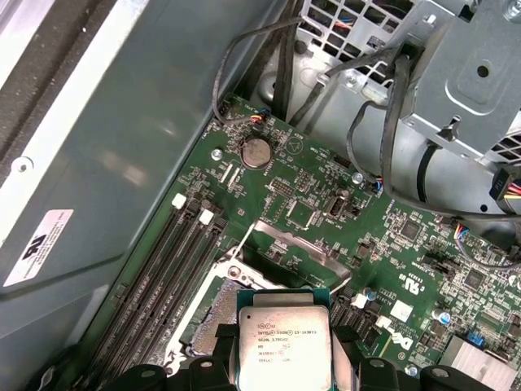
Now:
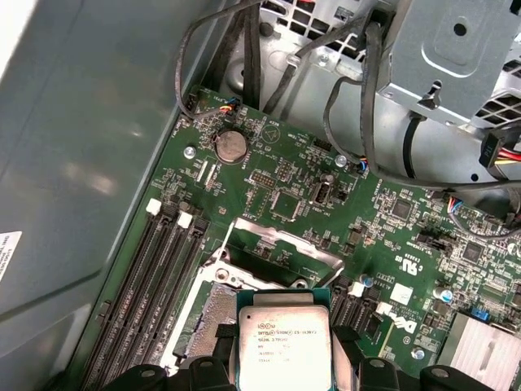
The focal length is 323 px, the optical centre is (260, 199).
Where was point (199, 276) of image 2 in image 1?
[213, 271]
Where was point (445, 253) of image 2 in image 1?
[448, 277]
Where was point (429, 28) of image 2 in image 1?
[454, 68]
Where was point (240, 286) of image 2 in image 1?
[250, 285]
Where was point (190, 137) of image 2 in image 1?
[219, 140]
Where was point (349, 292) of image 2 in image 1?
[352, 303]
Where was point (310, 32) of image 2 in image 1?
[342, 54]
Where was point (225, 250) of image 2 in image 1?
[240, 249]
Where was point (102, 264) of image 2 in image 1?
[124, 249]
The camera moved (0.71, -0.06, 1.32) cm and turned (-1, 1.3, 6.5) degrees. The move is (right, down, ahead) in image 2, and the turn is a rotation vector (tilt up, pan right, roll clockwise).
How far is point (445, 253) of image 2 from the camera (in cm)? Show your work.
In image 1: (448, 277)
Lens distortion: small
With the camera's turn undone = (448, 277) rotated by (1, -1.3, -6.5) degrees = (445, 249)
Parallax in y = 249 - 253 = -4 px, too small to triangulate
Estimated depth ≈ 21.9 cm
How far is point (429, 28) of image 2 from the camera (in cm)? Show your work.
In image 1: (454, 68)
Lens distortion: small
With the camera's turn undone = (454, 68) rotated by (1, -1.3, -6.5) degrees = (429, 42)
Parallax in y = 42 - 28 = 14 px
Pixels from centre = 42 - 199 = -157 px
Depth = (focal length × move down - pixels from centre × move ahead) / parallax = (323 × (-0.06) - (-157) × 1.32) / 14 = (-19.38 - (-207.24)) / 14 = 187.86 / 14 = 13.4 cm
